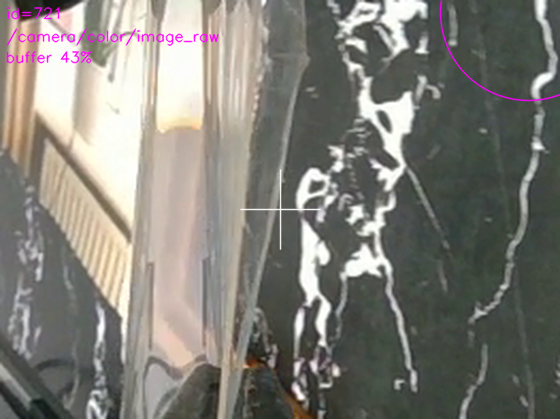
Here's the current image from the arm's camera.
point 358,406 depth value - 32.8 centimetres
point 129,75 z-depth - 45.5 centimetres
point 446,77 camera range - 28.1 centimetres
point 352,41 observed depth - 31.8 centimetres
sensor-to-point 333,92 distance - 32.9 centimetres
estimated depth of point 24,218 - 62.3 centimetres
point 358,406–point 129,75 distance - 21.2 centimetres
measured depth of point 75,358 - 56.8 centimetres
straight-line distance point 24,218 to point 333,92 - 35.4 centimetres
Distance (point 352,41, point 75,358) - 32.9 centimetres
